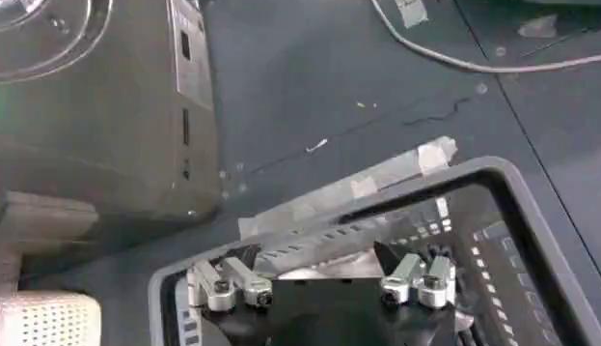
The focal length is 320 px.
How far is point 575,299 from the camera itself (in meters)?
0.203

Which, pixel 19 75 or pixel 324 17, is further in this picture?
pixel 324 17

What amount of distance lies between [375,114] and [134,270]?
0.579 m

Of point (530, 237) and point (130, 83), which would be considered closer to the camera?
point (530, 237)

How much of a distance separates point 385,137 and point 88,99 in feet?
1.408

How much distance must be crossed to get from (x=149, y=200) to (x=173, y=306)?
19.2 cm

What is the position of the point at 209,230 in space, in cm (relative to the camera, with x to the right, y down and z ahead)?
(-17.4, 11.1, 61.3)

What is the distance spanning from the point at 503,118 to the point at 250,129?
429 mm

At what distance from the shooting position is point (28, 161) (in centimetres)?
35.8

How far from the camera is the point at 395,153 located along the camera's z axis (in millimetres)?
495

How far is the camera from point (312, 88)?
0.593 meters

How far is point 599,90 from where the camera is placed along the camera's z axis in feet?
1.308

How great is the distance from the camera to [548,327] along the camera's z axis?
0.760 ft

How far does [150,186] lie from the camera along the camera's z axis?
482 millimetres

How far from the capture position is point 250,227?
57.1cm

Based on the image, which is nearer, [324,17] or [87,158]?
[87,158]

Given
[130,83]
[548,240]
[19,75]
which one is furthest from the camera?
[130,83]

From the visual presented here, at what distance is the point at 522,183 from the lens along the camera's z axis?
0.235m

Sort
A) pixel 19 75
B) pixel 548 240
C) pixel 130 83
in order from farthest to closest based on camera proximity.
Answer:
pixel 130 83
pixel 19 75
pixel 548 240

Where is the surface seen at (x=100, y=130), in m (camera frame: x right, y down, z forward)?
(-0.268, -0.056, 0.429)

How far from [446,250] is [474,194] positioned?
6.46 inches

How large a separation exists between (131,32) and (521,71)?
0.607 metres

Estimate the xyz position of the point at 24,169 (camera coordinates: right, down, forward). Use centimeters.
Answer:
(-30.9, -0.4, 35.9)
